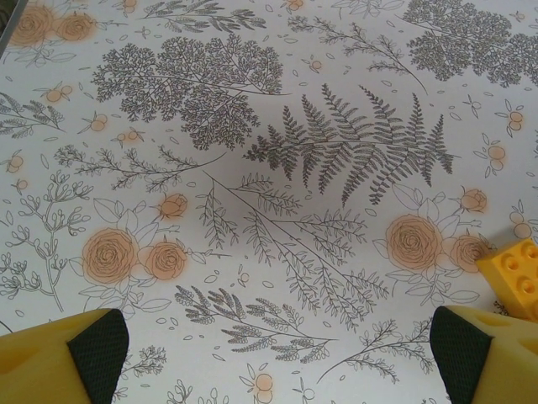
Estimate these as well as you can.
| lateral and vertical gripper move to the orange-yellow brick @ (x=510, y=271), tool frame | right by 15.0 centimeters; down by 5.7 centimeters |
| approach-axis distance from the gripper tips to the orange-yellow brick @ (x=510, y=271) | 9.8 centimeters |
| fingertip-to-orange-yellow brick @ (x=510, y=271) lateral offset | right by 15.0 centimeters |
